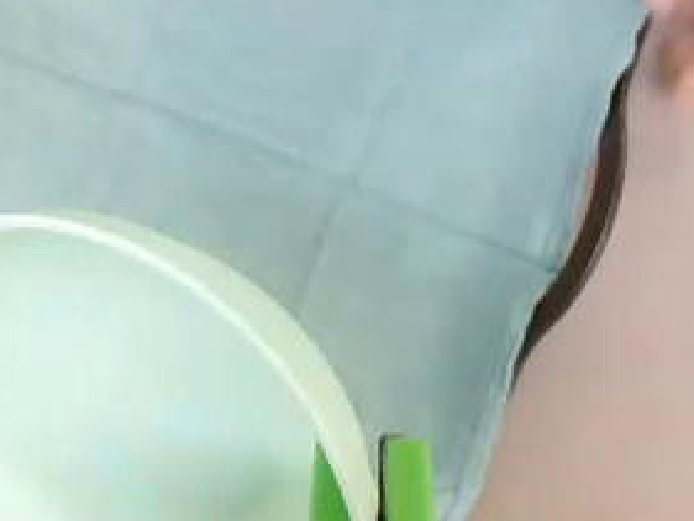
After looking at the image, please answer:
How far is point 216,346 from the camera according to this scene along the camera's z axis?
0.513 feet

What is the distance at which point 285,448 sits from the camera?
0.527 feet

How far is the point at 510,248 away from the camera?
1.238 ft

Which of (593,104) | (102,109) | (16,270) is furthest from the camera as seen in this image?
(102,109)

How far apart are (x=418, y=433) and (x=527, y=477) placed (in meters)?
0.059

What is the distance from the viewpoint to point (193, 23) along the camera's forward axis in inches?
15.68

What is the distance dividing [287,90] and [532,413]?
182mm

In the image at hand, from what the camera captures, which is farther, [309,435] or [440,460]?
[440,460]

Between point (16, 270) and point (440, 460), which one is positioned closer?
point (16, 270)

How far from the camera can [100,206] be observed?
408mm

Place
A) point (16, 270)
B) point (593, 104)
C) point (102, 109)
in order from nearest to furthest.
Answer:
point (16, 270), point (593, 104), point (102, 109)

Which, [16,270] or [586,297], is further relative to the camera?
[586,297]

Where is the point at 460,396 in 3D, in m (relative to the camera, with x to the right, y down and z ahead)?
(0.049, 0.058, 0.379)

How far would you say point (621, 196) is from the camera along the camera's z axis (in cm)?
38.4

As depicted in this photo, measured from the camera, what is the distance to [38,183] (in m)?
0.412

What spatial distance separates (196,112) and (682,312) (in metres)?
0.238

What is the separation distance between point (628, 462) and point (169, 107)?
0.875ft

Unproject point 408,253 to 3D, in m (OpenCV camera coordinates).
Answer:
(0.027, -0.003, 0.390)

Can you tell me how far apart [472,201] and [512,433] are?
0.107 m

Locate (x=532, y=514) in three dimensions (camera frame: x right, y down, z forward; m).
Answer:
(0.086, 0.118, 0.399)

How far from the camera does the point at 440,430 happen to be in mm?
381

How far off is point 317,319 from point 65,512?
0.228 metres

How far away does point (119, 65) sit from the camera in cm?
40.4
